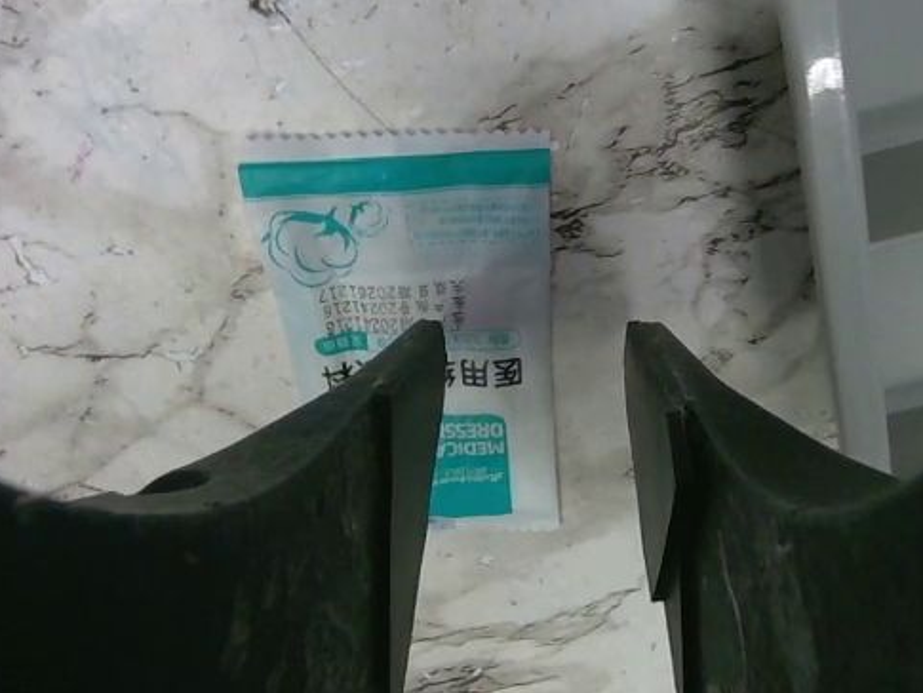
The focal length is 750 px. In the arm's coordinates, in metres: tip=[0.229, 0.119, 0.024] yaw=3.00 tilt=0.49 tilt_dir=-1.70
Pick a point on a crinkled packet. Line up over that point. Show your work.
Crinkled packet: at (389, 231)
Where the gripper would land: (536, 308)
Error right in the image ≈ -0.029 m
Error up in the image ≈ 0.018 m
Image right, in the arm's axes = (cos(yaw), sin(yaw)) = (cos(3.00), sin(3.00)) = (-0.990, 0.141)
Image up, in the arm's axes = (-sin(yaw), cos(yaw)) = (-0.141, -0.990)
Move = error right · image right + error up · image up = -0.029 · (-0.990, 0.141) + 0.018 · (-0.141, -0.990) = (0.026, -0.022) m
Goal = tip + move = (0.229, 0.119) + (0.026, -0.022) = (0.255, 0.097) m
Distance to move = √(0.026² + (-0.022)²) = 0.034 m
Lined up before the move (within 0.02 m)? 0.034 ≥ 0.02, so no
